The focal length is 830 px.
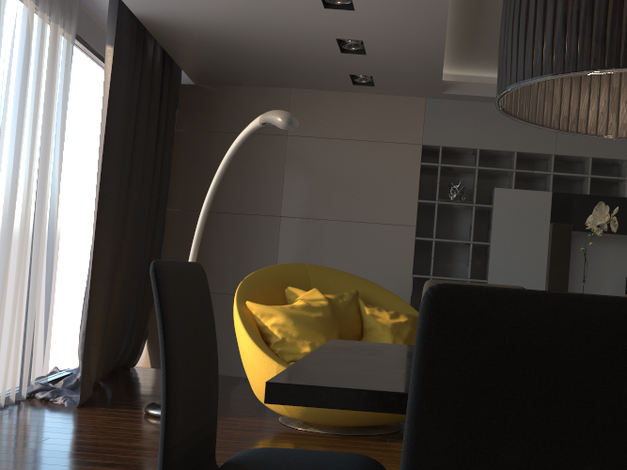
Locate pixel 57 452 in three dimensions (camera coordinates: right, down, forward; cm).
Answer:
(-121, 104, 412)

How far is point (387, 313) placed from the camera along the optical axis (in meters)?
5.53

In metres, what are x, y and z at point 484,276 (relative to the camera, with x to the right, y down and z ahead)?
(1.52, 0.37, 7.23)

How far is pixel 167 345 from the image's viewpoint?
1869mm

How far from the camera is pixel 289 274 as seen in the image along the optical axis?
18.6 ft

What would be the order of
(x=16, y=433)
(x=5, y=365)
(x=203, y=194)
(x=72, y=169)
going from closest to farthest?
(x=16, y=433) < (x=5, y=365) < (x=72, y=169) < (x=203, y=194)

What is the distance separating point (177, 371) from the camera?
6.16 ft

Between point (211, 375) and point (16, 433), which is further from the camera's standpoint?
point (16, 433)

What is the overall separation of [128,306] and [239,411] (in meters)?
1.56

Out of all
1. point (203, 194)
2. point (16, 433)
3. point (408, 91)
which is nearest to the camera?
point (16, 433)

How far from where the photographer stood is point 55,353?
625 cm

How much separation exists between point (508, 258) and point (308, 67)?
2280 mm

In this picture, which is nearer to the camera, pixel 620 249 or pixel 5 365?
pixel 5 365

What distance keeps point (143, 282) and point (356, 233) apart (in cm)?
178

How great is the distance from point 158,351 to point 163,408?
566cm

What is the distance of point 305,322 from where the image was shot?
16.5 ft

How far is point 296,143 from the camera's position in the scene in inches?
282

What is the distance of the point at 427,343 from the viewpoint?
105 centimetres

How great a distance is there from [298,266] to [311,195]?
148 centimetres

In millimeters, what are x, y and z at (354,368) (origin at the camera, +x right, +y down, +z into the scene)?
(91, 292, 1808)

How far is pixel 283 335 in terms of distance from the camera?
496 centimetres

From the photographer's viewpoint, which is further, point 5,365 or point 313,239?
point 313,239

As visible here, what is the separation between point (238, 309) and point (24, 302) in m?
1.40
